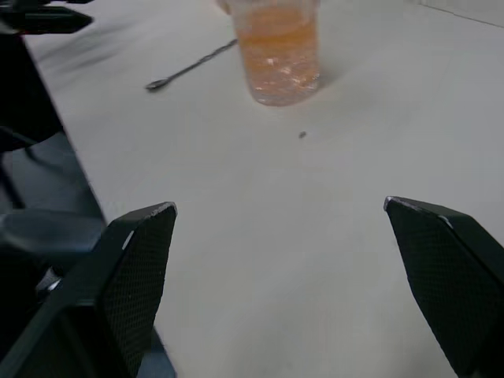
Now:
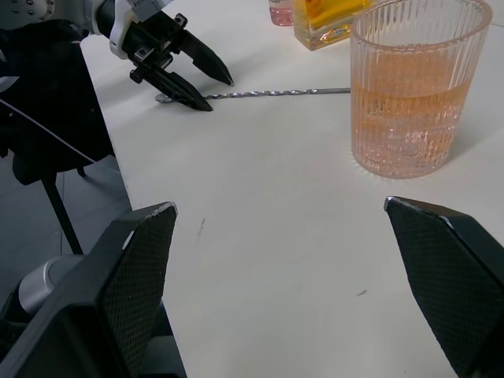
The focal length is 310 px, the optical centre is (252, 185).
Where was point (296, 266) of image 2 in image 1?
[207, 171]
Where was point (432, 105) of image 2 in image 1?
[296, 45]
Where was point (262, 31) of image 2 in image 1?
[193, 0]
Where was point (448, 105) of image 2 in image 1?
[308, 44]
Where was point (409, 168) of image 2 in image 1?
[293, 97]
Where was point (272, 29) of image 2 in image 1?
out of view
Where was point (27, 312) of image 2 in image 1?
out of view
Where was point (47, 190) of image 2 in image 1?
out of view
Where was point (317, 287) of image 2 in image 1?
[221, 182]
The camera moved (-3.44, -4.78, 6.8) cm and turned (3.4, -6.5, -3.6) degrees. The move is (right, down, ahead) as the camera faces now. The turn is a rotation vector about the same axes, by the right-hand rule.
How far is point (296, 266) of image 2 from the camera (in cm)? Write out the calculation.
Match in image 1: (207, 171)
Lens distortion: small
Corrected for the turn = (207, 171) rotated by (-3.4, 6.5, 3.6) degrees = (243, 188)
Shift in y = 188 - 266 = -78 px
Pixels from centre = 188 - 185 = 3 px
Depth = (focal length * move down - pixels from centre * move ahead) / shift = (310 * (-4.78) - 3 * 6.8) / (-78) = (-1481.8 - 20.4) / (-78) = -1502.2 / (-78) = 19.3 cm
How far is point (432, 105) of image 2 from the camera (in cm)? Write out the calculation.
Match in image 1: (296, 45)
Lens distortion: small
Corrected for the turn = (296, 45) rotated by (-3.4, 6.5, 3.6) degrees = (339, 68)
Shift in x = 339 - 432 = -93 px
Pixels from centre = 339 - 252 = 87 px
Depth = (focal length * move right - pixels from centre * move ahead) / shift = (310 * (-3.44) - 87 * 6.8) / (-93) = (-1066.4 - 591.6) / (-93) = -1658 / (-93) = 17.8 cm
